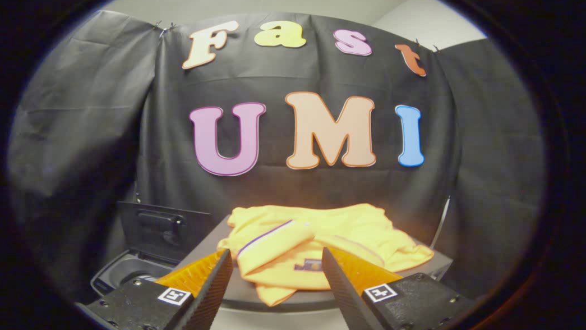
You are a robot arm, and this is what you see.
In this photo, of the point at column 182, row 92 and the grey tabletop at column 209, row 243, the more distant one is the point at column 182, row 92.
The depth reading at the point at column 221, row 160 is 63.9 centimeters.
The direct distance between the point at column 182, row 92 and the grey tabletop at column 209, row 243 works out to 66.5 centimeters.
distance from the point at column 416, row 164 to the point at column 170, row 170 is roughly 100.8 centimeters
